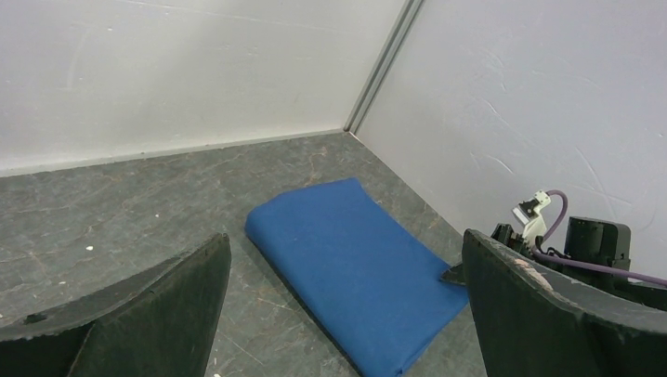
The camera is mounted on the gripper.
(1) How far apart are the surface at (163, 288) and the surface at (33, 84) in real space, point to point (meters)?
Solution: 0.552 meters
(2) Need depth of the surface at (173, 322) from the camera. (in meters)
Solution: 0.102 meters
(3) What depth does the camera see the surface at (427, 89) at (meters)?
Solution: 0.887 meters
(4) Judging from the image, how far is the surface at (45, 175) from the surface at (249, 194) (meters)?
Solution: 0.282 meters
